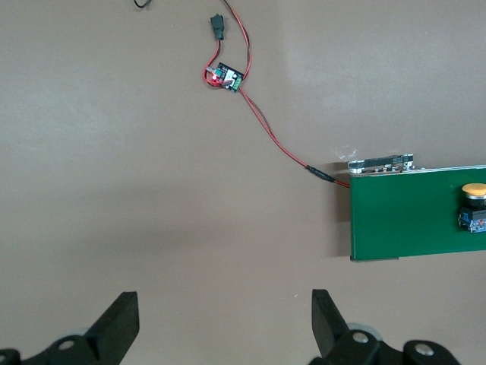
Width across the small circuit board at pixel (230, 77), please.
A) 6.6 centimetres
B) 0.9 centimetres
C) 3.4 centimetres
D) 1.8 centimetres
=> C) 3.4 centimetres
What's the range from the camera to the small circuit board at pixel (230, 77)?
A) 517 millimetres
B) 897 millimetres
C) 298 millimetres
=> A) 517 millimetres
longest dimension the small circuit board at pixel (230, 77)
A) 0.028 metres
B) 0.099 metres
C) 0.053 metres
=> C) 0.053 metres
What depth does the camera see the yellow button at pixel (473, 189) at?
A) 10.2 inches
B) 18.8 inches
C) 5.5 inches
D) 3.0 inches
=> B) 18.8 inches
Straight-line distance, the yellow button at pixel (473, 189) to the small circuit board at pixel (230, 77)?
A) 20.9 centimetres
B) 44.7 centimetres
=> B) 44.7 centimetres
